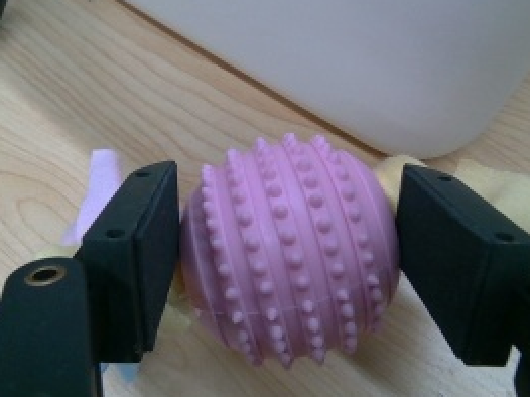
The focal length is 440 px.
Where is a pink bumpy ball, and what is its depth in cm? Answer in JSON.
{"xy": [291, 273], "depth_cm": 9.0}
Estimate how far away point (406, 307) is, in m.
0.162
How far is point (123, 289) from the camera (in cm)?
7.3
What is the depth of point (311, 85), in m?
0.184
